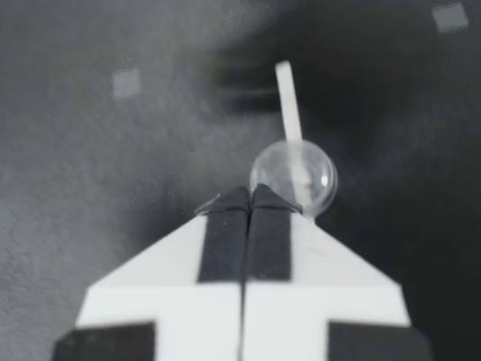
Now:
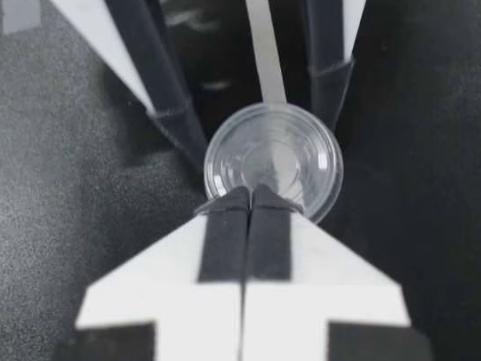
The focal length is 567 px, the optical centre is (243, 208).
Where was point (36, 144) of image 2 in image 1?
[132, 167]
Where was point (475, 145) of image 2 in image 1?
[423, 174]
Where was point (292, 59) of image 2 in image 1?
[307, 118]
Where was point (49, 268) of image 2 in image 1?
[138, 246]
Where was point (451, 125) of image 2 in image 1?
[408, 161]
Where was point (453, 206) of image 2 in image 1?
[408, 211]
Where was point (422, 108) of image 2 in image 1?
[390, 150]
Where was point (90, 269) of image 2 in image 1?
hidden
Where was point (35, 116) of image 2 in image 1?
[132, 149]
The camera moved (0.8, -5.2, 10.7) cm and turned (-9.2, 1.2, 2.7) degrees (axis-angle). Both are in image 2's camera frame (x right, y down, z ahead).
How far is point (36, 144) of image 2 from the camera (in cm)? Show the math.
In image 1: (132, 167)
Lens distortion: small
Without the rotation = (132, 167) rotated by (9.2, -1.2, -2.7) degrees = (113, 79)
Disparity in x = 113 − 36 = 77 px
Pixels from centre = 113 − 243 = -130 px
Depth = (focal length × move right − pixels from centre × move ahead) / disparity = (567 × 0.8 − (-130) × 10.7) / 77 = (453.6 − (-1391)) / 77 = 1844.6 / 77 = 24.0 cm
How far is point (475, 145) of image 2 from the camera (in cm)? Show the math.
In image 1: (423, 174)
Lens distortion: small
Without the rotation = (423, 174) rotated by (9.2, -1.2, -2.7) degrees = (410, 73)
Disparity in y = 73 − 145 = -72 px
Pixels from centre = 73 − 208 = -135 px
Depth = (focal length × move down − pixels from centre × move ahead) / disparity = (567 × (-5.2) − (-135) × 10.7) / (-72) = (-2948.4 − (-1444.5)) / (-72) = -1503.9 / (-72) = 20.9 cm
